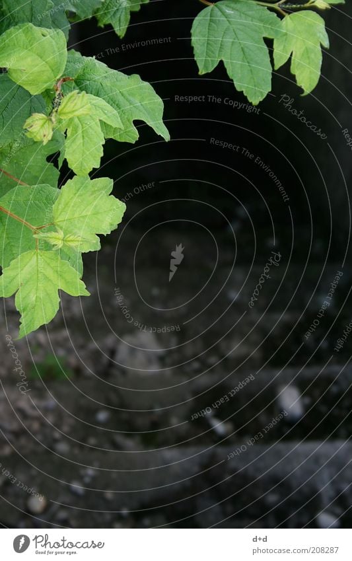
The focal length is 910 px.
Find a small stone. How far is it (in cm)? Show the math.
Location: (290, 402)
Endpoints: (284, 386), (296, 420)
Size in the image = √((296 − 284)² + (420 − 386)²) = 36 px
Physical size ≈ 5.1 cm
Depth = focal length × physical size / size in the image = 910 × 5.1 / 36 = 128.9 cm
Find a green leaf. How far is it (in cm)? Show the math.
Location: (118, 96)
Endpoints: (68, 57), (168, 135)
Size in the image = √((168 − 68)² + (135 − 57)²) = 127 px
Physical size ≈ 9.4 cm
Depth = focal length × physical size / size in the image = 910 × 9.4 / 127 = 67.4 cm
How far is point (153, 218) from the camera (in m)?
1.655
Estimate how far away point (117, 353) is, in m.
1.350
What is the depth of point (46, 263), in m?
0.668
